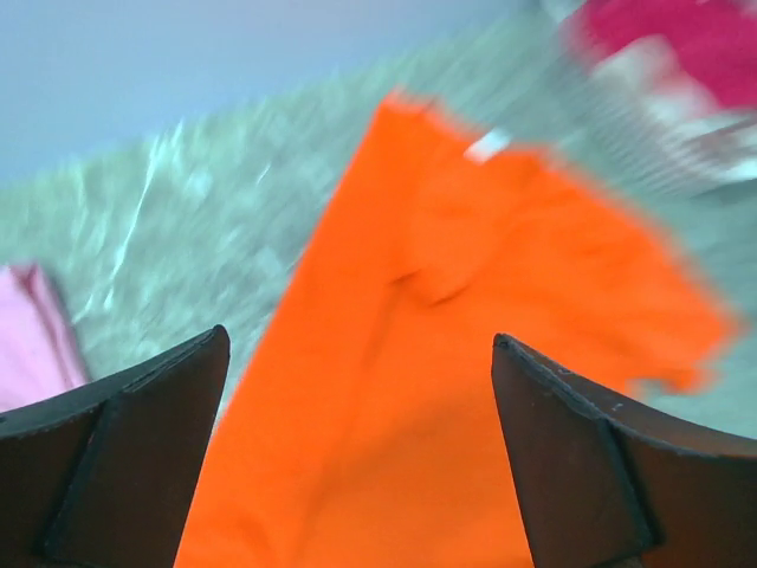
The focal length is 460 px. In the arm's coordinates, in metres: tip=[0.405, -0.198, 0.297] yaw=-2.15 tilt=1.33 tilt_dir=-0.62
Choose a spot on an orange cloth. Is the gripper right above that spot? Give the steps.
Orange cloth: at (356, 454)
Going straight down, the gripper lands at: (316, 443)
Gap right in the picture ≈ 0.034 m
Gap up in the picture ≈ -0.009 m
Picture right, in the arm's axes = (cos(yaw), sin(yaw)) = (cos(-2.15), sin(-2.15)) = (-0.547, -0.837)
Picture up, in the arm's axes = (-sin(yaw), cos(yaw)) = (0.837, -0.547)
Move = gap right × picture right + gap up × picture up = 0.034 × (-0.547, -0.837) + (-0.009) × (0.837, -0.547) = (-0.026, -0.024) m
New position = tip + move = (0.405, -0.198) + (-0.026, -0.024) = (0.379, -0.222) m
Length of the move = √((-0.026)² + (-0.024)²) = 0.035 m
Lined up (within 0.02 m)? 0.035 ≥ 0.02, so no
